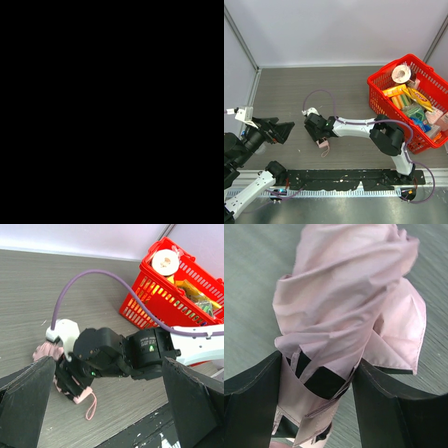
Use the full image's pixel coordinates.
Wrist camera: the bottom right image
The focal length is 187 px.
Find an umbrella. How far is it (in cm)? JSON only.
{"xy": [343, 292], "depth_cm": 11.1}
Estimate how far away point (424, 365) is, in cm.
16.8
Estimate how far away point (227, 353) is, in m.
0.165
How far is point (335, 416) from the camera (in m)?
0.182
